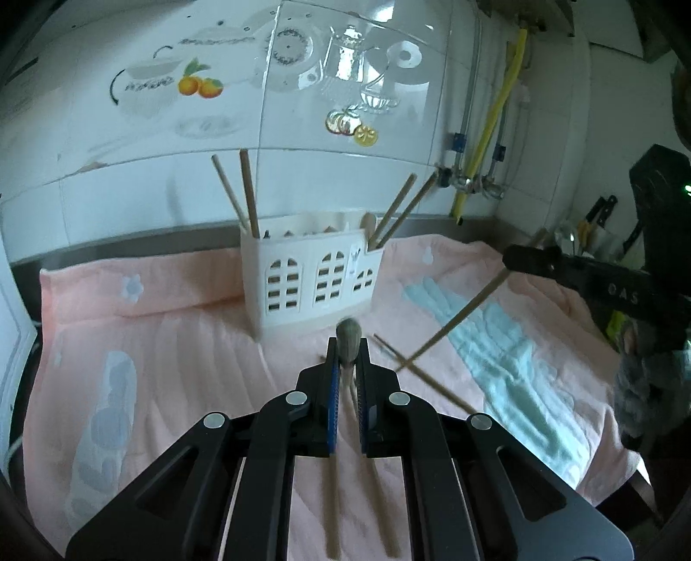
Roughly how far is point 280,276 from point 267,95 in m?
0.26

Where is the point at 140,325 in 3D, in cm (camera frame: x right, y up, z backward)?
(-29.9, -6.7, -29.3)

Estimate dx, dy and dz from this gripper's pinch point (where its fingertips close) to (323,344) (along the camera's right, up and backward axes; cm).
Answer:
(-3.2, -5.0, -21.0)

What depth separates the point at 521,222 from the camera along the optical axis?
24.28 inches

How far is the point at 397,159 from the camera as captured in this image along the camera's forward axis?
453 mm

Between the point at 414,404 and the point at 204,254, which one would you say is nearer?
the point at 414,404

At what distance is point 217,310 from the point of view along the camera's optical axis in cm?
35.6

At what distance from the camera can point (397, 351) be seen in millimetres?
349

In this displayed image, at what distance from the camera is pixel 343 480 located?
0.19 m

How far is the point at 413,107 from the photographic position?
405 mm

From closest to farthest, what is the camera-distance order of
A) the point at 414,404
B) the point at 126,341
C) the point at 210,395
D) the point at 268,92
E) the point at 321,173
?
the point at 414,404 → the point at 210,395 → the point at 126,341 → the point at 268,92 → the point at 321,173

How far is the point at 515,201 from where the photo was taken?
2.023ft

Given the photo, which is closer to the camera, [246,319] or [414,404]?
[414,404]

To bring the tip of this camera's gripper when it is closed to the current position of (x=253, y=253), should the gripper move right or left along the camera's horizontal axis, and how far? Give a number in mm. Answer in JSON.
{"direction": "left", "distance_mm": 98}

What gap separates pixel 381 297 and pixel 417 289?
88mm

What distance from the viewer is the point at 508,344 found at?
0.38 m

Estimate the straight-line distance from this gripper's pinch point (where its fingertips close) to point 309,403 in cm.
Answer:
5.6

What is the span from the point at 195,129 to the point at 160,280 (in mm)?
218

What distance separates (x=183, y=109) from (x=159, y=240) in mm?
187

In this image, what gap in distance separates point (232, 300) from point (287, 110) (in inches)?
11.68

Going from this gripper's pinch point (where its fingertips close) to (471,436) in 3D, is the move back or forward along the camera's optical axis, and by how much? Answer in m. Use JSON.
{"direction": "back", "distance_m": 0.073}

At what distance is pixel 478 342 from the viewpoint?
1.245 feet

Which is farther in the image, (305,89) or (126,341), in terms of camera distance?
(305,89)

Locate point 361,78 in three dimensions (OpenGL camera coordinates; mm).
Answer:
(21, 322, -337)

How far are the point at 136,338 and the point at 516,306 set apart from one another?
0.68 meters

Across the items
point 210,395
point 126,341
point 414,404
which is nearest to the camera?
point 414,404

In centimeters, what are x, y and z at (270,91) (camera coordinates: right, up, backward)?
(-10.9, 26.3, -29.4)
